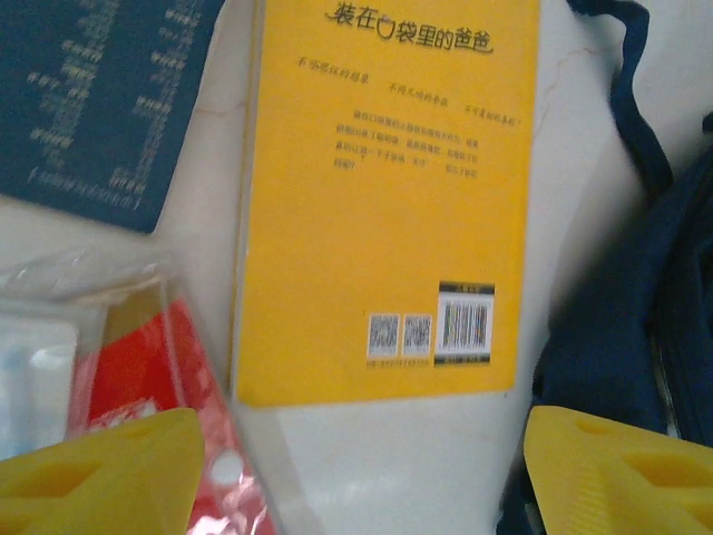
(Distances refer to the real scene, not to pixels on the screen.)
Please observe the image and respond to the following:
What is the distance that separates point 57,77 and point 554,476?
17.9cm

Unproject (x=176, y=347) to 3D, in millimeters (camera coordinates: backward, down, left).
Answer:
(-164, 31, 68)

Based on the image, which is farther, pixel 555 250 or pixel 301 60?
pixel 555 250

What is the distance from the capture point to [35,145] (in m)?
0.139

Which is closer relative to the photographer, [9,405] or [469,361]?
[9,405]

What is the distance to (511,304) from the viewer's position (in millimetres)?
219

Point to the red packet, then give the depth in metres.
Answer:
(139, 373), 0.159 metres

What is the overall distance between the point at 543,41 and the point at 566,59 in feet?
0.064

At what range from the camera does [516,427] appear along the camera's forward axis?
0.240 m

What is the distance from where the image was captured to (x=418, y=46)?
0.630 feet

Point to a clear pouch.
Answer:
(39, 357)

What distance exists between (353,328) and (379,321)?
0.012 m

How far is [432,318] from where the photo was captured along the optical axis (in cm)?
19.8

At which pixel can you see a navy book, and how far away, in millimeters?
(101, 94), 146 millimeters

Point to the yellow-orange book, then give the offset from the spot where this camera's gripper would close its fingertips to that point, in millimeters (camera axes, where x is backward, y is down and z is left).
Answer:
(384,190), offset (-93, -67, -10)

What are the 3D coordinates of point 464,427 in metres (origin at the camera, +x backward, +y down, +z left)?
(-0.225, 0.084, -0.055)

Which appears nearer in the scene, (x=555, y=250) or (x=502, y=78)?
(x=502, y=78)

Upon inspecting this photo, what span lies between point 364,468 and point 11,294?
0.157m

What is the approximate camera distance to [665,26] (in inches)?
11.32

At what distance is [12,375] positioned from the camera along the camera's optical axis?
0.144 meters

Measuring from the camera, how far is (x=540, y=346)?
24.6 cm
